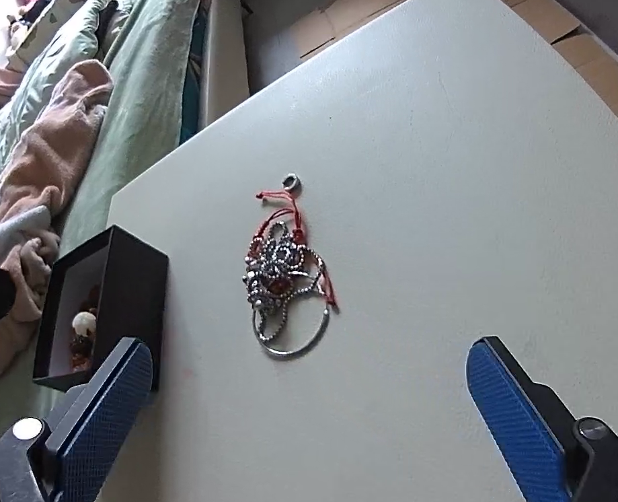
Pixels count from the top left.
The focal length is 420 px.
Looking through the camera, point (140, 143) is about 54 centimeters away.
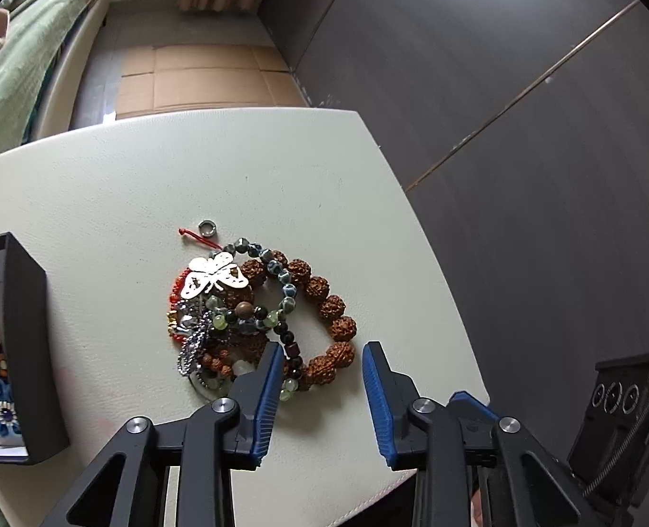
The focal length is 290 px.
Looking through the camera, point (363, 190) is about 27 centimeters away.
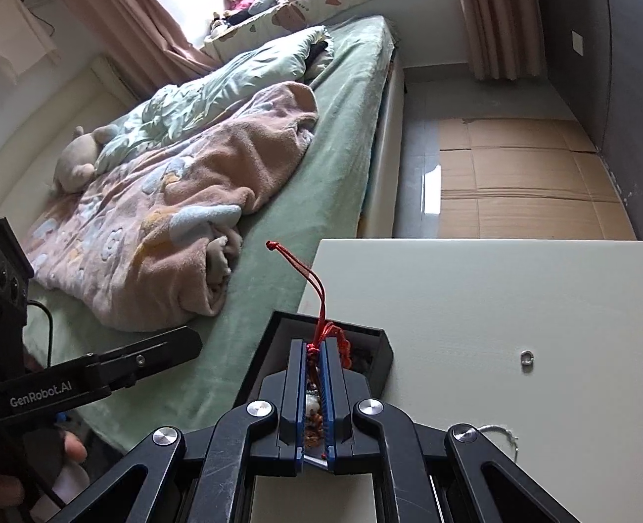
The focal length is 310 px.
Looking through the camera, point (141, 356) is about 13 centimeters away.
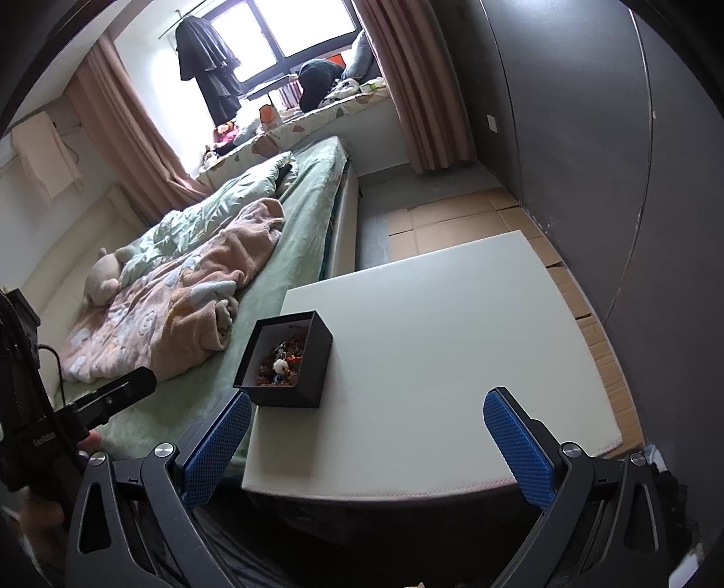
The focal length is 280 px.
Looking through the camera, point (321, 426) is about 31 centimeters away.
